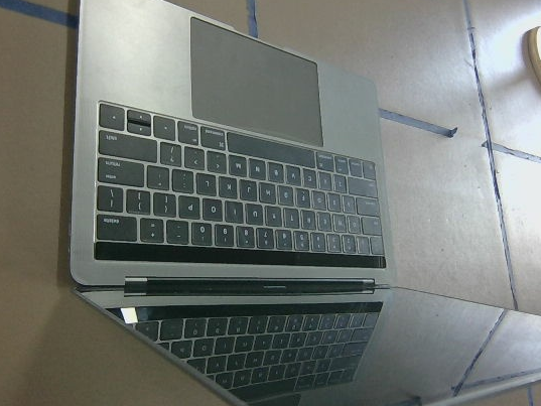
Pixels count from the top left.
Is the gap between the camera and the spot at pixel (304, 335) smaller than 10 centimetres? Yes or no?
no
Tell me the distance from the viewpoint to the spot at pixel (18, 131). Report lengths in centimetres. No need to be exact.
28 centimetres
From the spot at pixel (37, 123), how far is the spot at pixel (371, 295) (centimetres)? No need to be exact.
30 centimetres
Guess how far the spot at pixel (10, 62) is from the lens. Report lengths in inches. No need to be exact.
11 inches
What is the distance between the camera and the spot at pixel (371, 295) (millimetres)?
417 millimetres
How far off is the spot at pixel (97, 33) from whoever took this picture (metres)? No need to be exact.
0.32 metres
